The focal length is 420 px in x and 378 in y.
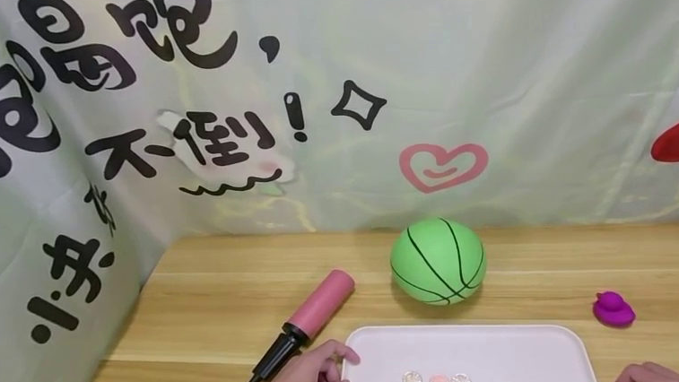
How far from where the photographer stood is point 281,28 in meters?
0.477

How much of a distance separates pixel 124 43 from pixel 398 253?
44.0 cm

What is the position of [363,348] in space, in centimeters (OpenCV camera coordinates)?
(3.3, 23.8, 55.9)

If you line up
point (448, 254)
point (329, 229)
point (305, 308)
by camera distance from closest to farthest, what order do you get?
point (448, 254), point (305, 308), point (329, 229)

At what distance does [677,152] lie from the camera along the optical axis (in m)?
0.532

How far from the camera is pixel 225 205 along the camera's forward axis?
2.407 feet

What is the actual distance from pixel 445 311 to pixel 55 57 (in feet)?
2.012

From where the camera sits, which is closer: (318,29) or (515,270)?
(318,29)

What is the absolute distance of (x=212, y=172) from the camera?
0.668 meters

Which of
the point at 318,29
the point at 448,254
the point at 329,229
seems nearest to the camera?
the point at 318,29

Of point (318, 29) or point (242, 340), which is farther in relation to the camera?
point (242, 340)

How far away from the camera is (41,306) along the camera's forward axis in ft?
1.593

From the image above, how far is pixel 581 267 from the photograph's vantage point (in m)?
0.599

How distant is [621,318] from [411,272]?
27.8 cm

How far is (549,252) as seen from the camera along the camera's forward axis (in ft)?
2.073

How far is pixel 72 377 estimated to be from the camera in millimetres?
557

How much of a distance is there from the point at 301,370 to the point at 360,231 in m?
0.325

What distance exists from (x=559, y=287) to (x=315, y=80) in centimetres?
46.3

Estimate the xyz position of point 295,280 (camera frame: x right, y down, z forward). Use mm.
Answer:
(-70, 162, 683)

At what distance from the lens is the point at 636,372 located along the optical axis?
0.423m

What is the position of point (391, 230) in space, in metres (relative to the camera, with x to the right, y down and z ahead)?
(0.094, 0.079, 0.747)

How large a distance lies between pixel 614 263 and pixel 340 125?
45.5 centimetres
